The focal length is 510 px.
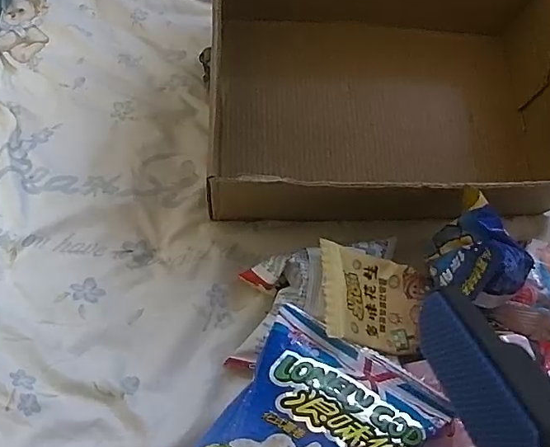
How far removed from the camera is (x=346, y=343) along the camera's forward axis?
0.795 ft

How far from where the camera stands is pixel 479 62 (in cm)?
42.2

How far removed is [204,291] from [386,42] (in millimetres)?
262

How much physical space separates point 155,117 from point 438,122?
240mm

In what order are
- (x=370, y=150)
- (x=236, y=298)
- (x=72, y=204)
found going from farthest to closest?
(x=370, y=150), (x=72, y=204), (x=236, y=298)

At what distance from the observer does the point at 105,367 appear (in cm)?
27.5

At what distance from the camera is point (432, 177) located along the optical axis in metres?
0.386

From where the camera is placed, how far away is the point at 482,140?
40.3 centimetres

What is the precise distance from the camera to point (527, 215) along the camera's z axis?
0.379 m

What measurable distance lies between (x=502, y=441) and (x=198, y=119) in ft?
1.267

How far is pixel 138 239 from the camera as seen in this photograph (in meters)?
0.340

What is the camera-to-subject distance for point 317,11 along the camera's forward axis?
0.397 metres

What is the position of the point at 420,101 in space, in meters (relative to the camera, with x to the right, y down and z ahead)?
(0.124, -0.097, 0.404)

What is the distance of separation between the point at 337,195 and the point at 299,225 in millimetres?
68

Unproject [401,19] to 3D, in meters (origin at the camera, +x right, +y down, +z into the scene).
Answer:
(0.115, -0.172, 0.407)

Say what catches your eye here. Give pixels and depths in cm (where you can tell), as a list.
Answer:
- empty cardboard box [398, 101]: 40.1 cm
- blue Lonely God bag [316, 429]
- beige packet [365, 286]: 27.3 cm

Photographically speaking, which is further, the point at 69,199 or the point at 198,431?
the point at 69,199

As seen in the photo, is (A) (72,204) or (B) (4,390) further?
(A) (72,204)
